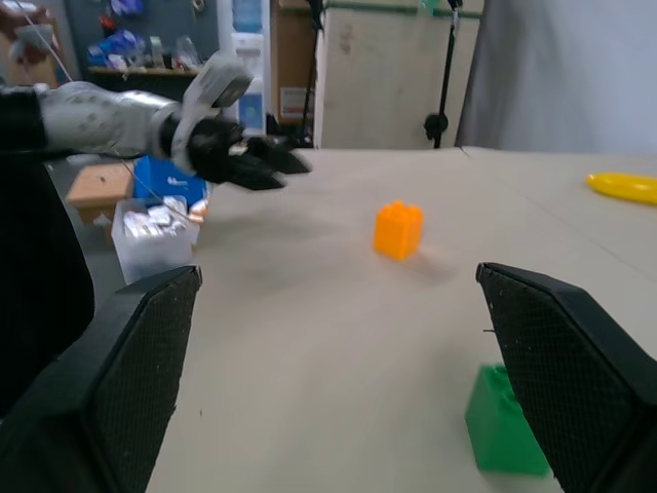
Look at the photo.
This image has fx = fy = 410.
The surface at (99, 105) or the surface at (148, 466), which one's closer? Format: JSON
Answer: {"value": "surface at (148, 466)"}
what depth is the surface at (255, 173) at
(in millimeters) Format: JSON
Answer: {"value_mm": 374}
How far is the surface at (623, 432) from where the picture was taken, in millimeters? Format: JSON
Answer: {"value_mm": 57}
how far away is the surface at (169, 282) from the camera in this shot
(in millimeters) Format: JSON
Answer: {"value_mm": 83}
Tell me the distance between the surface at (492, 409) and the surface at (169, 282). (in millimeters) Format: JSON
Answer: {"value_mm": 161}
Find the depth of the surface at (492, 409). (in millimeters) Format: JSON
Answer: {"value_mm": 182}
What's the camera's distance to the surface at (578, 437), in millimeters? Format: JSON
Answer: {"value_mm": 65}
